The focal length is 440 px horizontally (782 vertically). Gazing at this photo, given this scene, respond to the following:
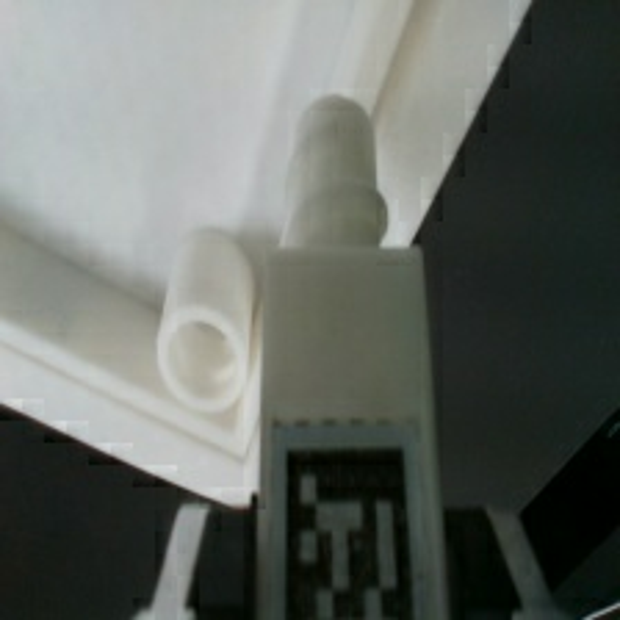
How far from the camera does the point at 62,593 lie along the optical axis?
0.29 metres

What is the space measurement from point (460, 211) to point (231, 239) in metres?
0.09

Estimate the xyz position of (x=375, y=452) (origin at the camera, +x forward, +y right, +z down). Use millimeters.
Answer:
(70, 10, 13)

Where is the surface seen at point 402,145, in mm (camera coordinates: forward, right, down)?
(128, 26, -26)

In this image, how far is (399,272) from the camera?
0.07 m

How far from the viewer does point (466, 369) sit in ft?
0.69

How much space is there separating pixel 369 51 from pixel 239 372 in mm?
82

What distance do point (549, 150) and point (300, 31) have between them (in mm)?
97

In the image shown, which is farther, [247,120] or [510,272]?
[510,272]

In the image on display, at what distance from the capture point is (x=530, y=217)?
17.6 centimetres

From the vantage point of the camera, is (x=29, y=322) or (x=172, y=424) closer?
(x=29, y=322)

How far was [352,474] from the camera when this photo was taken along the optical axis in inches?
2.76

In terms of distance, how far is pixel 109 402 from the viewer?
0.17 metres

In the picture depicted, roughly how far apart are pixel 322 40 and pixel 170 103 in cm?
5.3

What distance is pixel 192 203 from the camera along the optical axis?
0.17 meters

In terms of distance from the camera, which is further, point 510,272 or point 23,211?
point 510,272

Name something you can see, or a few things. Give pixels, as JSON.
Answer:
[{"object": "round corner socket", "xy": [208, 327]}, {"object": "leg", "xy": [339, 416]}]

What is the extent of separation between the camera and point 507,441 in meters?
0.23
